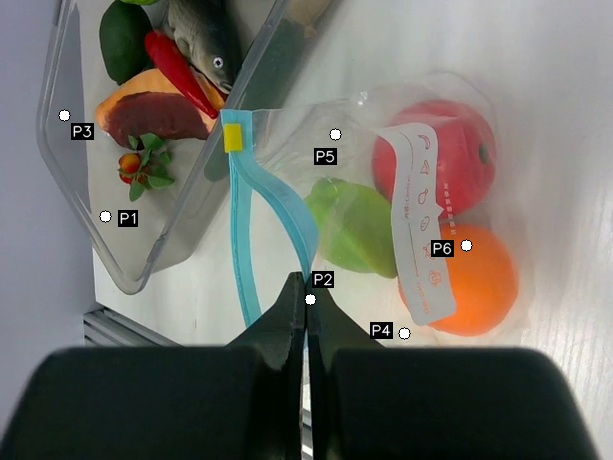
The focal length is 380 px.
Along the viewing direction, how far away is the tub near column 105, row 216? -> 598 mm
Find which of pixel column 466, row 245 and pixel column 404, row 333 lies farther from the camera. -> pixel column 404, row 333
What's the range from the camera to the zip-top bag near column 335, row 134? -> 336 mm
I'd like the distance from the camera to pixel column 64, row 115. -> 537 mm
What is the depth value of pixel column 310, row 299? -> 114 mm
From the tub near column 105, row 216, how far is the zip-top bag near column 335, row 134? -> 442 mm
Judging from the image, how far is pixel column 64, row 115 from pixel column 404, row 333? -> 552 mm
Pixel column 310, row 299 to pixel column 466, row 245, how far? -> 163 mm
